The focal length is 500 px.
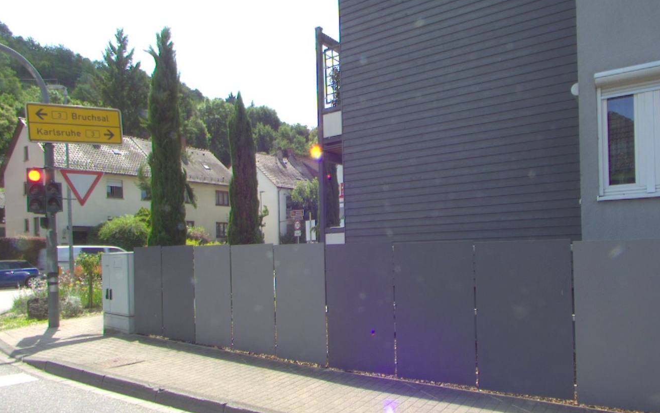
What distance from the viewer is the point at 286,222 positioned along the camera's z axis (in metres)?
52.4

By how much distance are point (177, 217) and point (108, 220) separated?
26425mm

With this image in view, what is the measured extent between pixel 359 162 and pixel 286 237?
4151 centimetres

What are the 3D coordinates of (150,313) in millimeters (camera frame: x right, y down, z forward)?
(-2976, 1701, 8200)

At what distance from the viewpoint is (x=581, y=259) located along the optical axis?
4.32 metres

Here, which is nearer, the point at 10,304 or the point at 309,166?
the point at 10,304

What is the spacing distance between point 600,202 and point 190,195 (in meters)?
7.72

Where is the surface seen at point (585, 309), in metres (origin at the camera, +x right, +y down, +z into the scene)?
(2.26, 0.88, 4.26)

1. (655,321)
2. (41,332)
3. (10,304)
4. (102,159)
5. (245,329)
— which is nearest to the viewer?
(655,321)

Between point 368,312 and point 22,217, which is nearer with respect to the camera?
point 368,312

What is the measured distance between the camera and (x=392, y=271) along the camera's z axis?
17.6ft

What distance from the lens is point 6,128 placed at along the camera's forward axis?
63.5 metres

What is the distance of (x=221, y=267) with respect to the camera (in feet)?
23.2

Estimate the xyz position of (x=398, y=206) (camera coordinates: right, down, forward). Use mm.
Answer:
(1258, -2, 8988)

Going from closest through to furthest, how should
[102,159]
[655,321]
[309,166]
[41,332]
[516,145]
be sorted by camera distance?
1. [655,321]
2. [516,145]
3. [41,332]
4. [102,159]
5. [309,166]

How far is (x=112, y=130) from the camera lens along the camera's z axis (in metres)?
11.0

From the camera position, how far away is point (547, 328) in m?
4.41

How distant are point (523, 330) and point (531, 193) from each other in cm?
357

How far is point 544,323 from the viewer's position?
4.44 m

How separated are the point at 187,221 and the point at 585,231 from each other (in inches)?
289

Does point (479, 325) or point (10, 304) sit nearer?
point (479, 325)

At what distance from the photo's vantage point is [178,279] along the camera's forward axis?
7704mm

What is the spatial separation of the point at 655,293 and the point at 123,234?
109 feet
